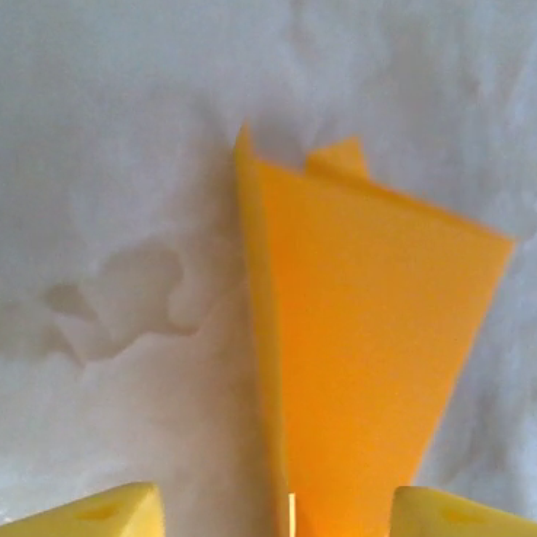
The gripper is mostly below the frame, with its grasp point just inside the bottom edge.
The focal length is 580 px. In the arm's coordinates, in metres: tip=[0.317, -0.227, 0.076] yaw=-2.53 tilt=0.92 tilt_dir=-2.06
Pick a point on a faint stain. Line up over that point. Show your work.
Faint stain: pixel (124, 301)
Where the gripper would land: (69, 432)
Offset right in the image ≈ 0.016 m
Offset up in the image ≈ 0.030 m
Image right, in the arm's axes = (cos(yaw), sin(yaw)) = (cos(-2.53), sin(-2.53)) = (-0.819, -0.574)
Image up, in the arm's axes = (-sin(yaw), cos(yaw)) = (0.574, -0.819)
Move = offset right * image right + offset up * image up = 0.016 * (-0.819, -0.574) + 0.030 * (0.574, -0.819) = (0.004, -0.034) m
Target = tip + move = (0.317, -0.227) + (0.004, -0.034) = (0.321, -0.261) m
Length of the move = sqrt(0.004^2 + (-0.034)^2) = 0.034 m
Lined up to begin with (within 0.02 m)? 0.034 >= 0.02, so no
